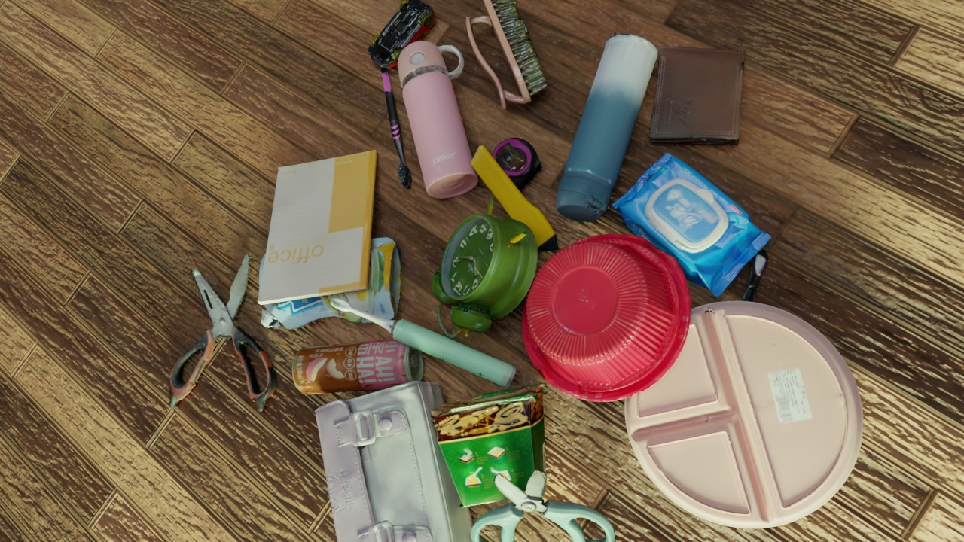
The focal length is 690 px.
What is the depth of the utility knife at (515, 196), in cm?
81.8
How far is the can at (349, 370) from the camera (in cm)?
81.6
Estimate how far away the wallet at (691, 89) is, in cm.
80.8
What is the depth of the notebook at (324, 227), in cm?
87.9
